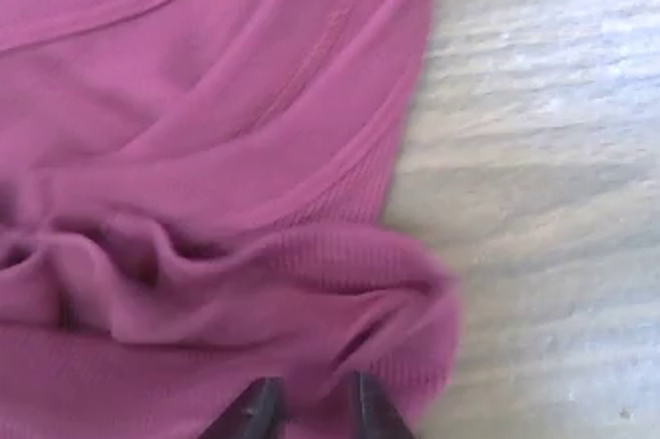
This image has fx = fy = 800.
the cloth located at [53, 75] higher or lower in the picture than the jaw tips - Higher.
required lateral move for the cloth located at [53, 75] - Left.
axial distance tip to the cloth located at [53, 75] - 7.5cm.
